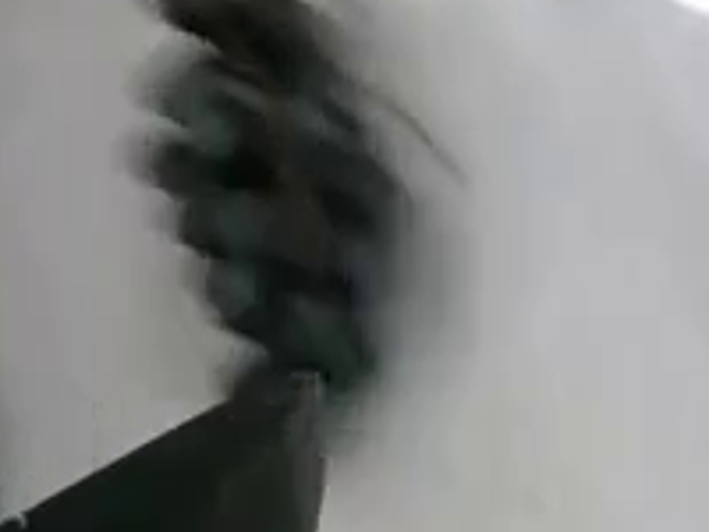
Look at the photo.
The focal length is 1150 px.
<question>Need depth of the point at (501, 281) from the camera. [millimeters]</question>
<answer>~291 mm</answer>
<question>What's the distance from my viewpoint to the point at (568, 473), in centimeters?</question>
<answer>~26.5 cm</answer>
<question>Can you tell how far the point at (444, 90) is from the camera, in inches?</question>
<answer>~12.6 in</answer>
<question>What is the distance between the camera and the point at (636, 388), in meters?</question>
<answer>~0.259 m</answer>
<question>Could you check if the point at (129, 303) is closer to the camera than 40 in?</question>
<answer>Yes</answer>
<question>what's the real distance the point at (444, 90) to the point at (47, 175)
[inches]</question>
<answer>~6.4 in</answer>
